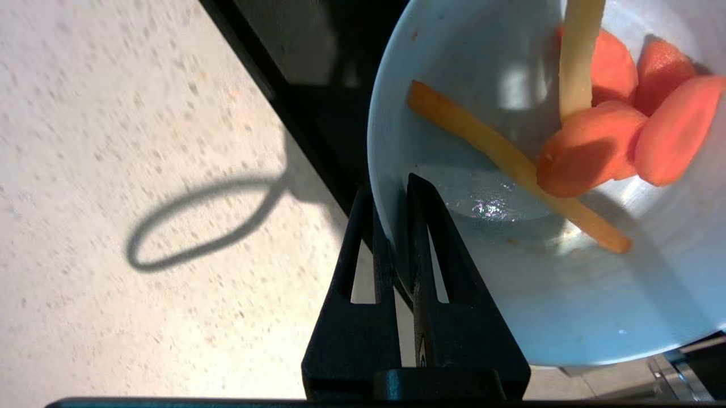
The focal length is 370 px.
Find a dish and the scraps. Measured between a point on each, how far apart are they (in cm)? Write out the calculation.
Dish: at (566, 306), depth ≈ 13.8 cm
Scraps: at (590, 153), depth ≈ 11.9 cm
Difference in the image plane ≈ 5.5 cm
Depth difference = 13.8 − 11.9 = 1.9 cm
Distance = √(difference in the image plane² + depth difference²) = √(5.5² + 1.9²) = 5.8 cm
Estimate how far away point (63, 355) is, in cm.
26.3
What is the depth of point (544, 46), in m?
0.125
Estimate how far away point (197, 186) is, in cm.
17.1
